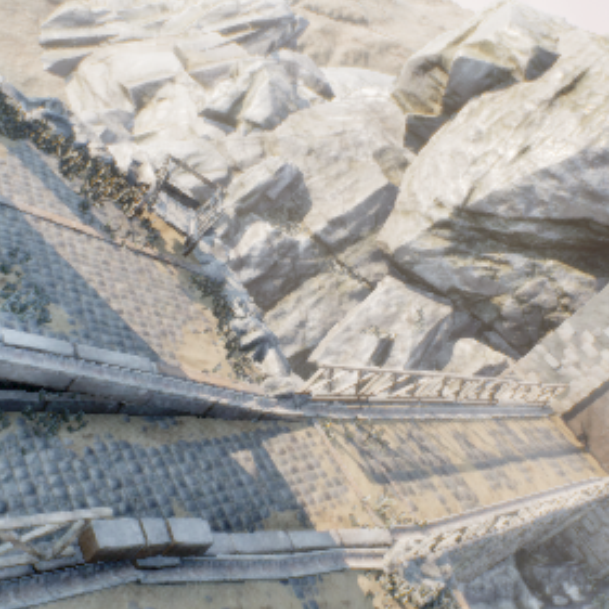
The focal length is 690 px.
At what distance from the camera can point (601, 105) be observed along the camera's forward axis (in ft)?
106

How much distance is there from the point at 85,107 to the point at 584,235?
1126 inches

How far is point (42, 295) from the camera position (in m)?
12.6

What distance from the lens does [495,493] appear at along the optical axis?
19980 millimetres

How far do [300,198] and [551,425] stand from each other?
17.6m

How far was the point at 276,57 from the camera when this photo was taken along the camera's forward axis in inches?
1765

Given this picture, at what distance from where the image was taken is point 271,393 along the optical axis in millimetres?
15508

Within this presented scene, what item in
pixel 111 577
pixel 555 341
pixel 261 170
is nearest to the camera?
pixel 111 577

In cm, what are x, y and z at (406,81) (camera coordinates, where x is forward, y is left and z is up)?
(4225, -603, 1346)

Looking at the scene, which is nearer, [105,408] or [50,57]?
[105,408]

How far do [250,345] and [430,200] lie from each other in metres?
20.9

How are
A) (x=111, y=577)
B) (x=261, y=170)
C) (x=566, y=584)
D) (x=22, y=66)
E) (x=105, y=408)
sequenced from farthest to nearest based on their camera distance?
1. (x=22, y=66)
2. (x=261, y=170)
3. (x=566, y=584)
4. (x=105, y=408)
5. (x=111, y=577)

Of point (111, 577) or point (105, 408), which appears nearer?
point (111, 577)

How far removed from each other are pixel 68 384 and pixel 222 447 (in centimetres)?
353

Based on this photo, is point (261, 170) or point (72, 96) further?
point (72, 96)

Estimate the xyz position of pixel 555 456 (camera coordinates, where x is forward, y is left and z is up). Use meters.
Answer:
(26.19, -9.30, -5.65)

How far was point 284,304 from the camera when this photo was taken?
3564 centimetres

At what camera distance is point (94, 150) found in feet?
59.8

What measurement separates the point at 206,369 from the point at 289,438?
7.85ft

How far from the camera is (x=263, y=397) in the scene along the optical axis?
1525cm

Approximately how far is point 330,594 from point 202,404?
14.1ft

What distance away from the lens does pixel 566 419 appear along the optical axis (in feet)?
99.8

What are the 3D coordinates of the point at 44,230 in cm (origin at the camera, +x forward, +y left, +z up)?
(1430, 546, 154)
